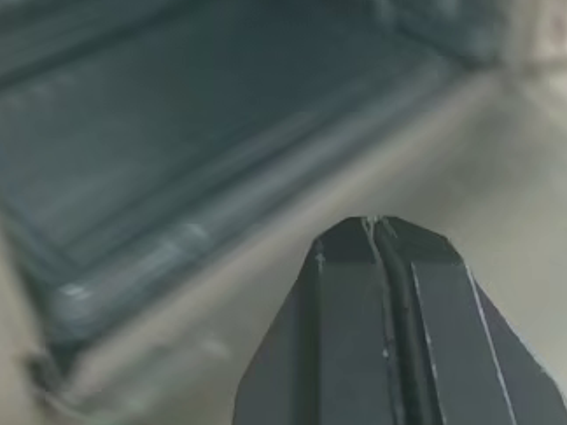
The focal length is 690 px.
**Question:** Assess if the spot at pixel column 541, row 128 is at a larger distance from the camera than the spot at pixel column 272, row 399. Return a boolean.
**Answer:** true

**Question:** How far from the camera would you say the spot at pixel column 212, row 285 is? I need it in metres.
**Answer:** 0.22 metres

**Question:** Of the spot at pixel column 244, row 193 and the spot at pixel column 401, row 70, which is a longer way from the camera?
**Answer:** the spot at pixel column 401, row 70

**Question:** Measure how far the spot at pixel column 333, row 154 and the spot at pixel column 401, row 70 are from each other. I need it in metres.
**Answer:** 0.08 metres

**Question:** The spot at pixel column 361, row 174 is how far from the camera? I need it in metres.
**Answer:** 0.26 metres

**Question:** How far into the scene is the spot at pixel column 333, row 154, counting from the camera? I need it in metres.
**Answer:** 0.26 metres

